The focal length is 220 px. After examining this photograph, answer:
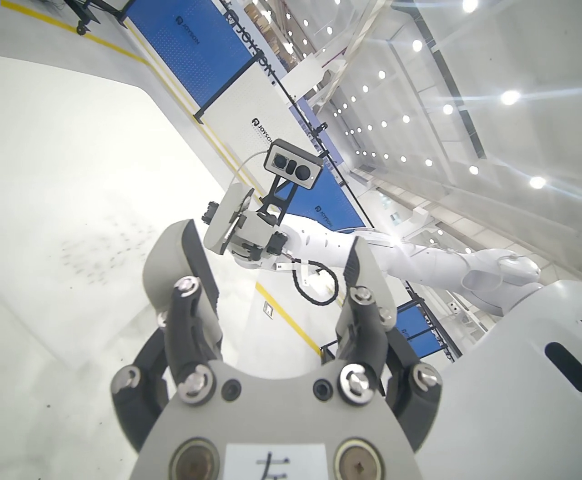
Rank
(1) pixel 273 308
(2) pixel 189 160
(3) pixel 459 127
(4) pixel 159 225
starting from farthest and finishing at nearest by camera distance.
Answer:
1. (3) pixel 459 127
2. (1) pixel 273 308
3. (2) pixel 189 160
4. (4) pixel 159 225

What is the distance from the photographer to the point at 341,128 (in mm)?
7544

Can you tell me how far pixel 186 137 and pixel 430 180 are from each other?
749.0cm

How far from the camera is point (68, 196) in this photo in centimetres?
26.3

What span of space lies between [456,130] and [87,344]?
7423 millimetres

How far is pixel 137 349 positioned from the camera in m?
0.250

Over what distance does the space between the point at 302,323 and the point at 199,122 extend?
2.937m

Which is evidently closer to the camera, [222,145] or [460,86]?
[222,145]

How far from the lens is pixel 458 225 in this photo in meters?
6.339

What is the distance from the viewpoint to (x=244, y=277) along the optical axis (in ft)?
1.808

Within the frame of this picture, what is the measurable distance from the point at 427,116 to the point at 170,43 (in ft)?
20.659

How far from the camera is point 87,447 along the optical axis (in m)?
0.166

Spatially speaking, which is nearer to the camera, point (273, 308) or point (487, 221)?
point (273, 308)

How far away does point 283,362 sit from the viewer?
1.867 metres

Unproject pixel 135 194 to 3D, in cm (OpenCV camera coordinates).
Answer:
(-25.3, -7.9, 36.6)

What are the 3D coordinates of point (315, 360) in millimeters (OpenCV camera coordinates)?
(367, 1335, 2385)

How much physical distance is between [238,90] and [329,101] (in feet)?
19.486

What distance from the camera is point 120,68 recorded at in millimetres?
1839

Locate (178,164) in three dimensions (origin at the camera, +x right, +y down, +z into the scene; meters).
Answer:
(-0.262, -0.191, 0.541)

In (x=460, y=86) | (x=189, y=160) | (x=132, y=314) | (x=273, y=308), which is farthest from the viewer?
(x=460, y=86)

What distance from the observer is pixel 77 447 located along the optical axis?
16.0cm

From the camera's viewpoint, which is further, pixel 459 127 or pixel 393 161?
pixel 393 161

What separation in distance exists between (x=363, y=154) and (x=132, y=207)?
843.6 centimetres
